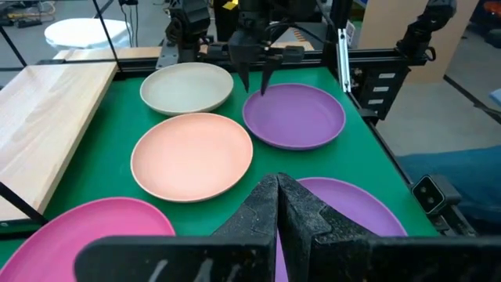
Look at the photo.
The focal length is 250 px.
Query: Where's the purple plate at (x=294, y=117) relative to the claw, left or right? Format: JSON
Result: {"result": "right"}
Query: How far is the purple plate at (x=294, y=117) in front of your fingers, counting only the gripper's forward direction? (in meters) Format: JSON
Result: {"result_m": 0.402}
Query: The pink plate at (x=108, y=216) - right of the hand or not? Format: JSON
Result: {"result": false}
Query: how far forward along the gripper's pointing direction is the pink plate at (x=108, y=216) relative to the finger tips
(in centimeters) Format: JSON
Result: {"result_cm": 19.7}
